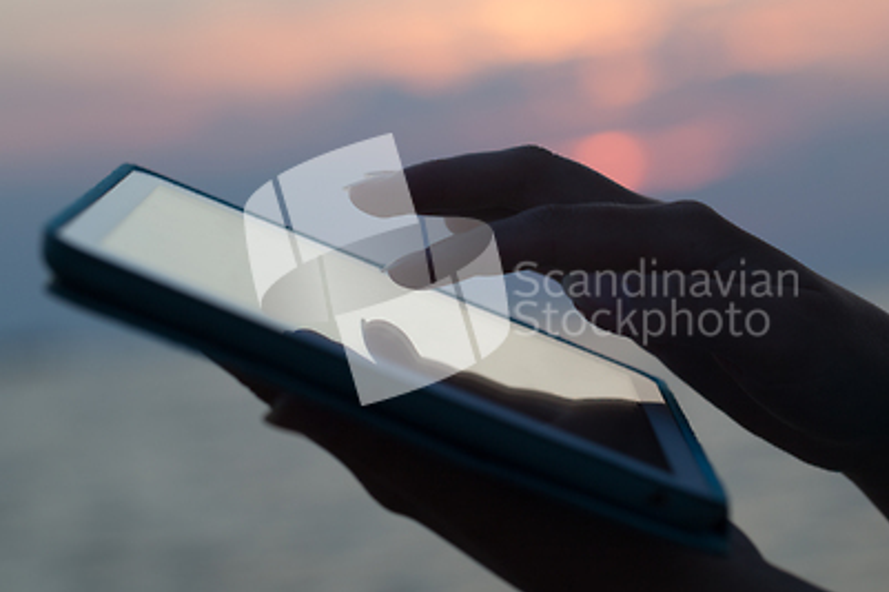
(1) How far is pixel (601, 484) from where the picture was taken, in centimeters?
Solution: Depth: 25.0 centimeters.
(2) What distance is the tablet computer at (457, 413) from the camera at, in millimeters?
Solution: About 248 millimeters.
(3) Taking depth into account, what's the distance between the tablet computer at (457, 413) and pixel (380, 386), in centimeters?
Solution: 2.0 centimeters or so.
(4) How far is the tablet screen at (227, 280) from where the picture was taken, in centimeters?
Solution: It's about 30.9 centimeters away.
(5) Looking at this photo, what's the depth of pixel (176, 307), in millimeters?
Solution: It's about 252 millimeters away.
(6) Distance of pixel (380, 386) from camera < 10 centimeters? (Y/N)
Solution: N
